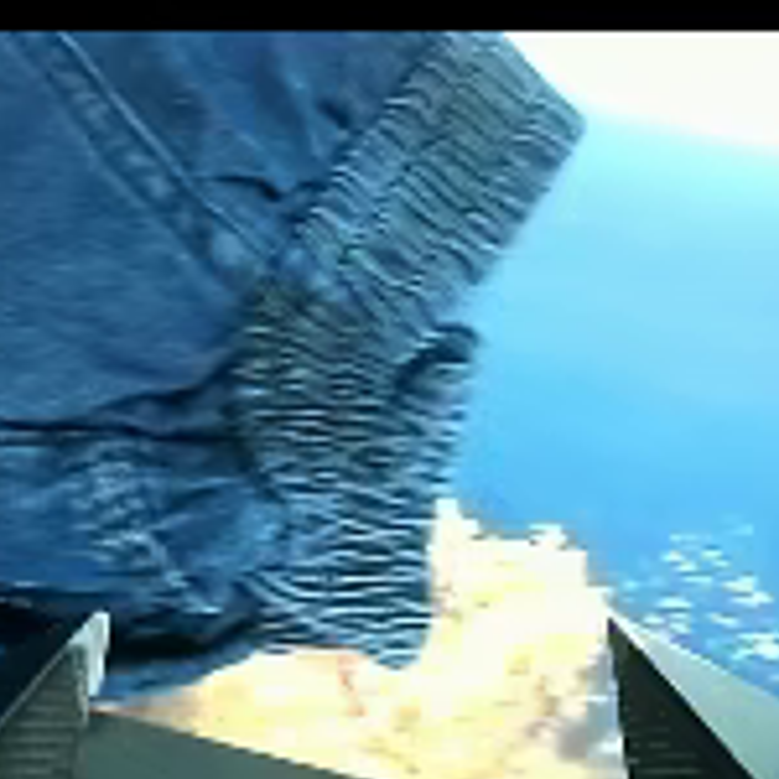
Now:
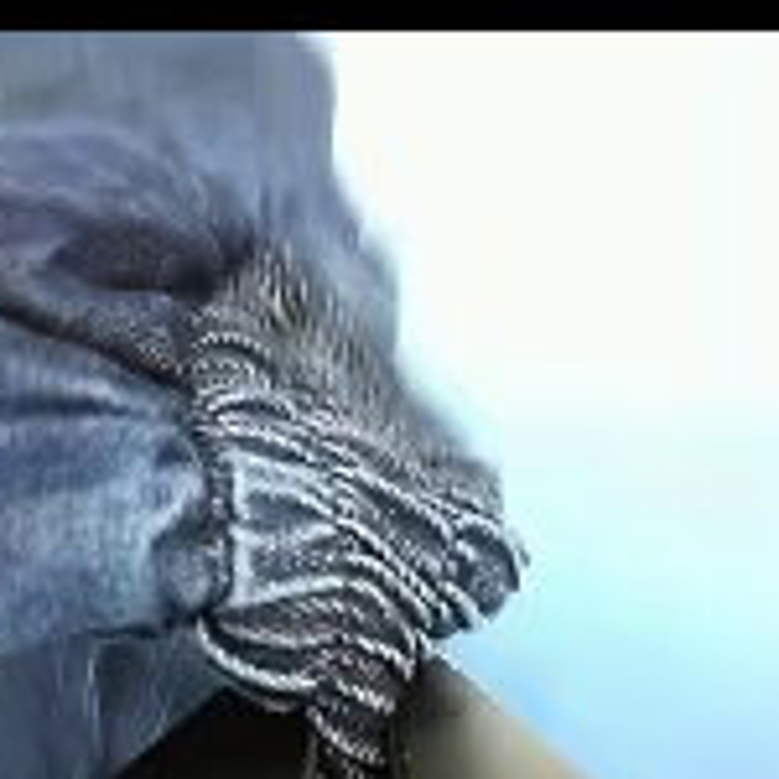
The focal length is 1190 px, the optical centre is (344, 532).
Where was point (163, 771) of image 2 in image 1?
on the gripper
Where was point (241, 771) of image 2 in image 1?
on the gripper
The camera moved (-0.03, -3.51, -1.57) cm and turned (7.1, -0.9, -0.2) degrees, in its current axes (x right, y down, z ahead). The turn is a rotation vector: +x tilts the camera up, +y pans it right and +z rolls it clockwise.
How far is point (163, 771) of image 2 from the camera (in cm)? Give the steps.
Match in image 1: it moves with the camera, so can't triangulate
Estimated depth ≈ 11.3 cm
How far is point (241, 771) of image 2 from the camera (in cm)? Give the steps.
Match in image 1: it moves with the camera, so can't triangulate
Estimated depth ≈ 11.3 cm
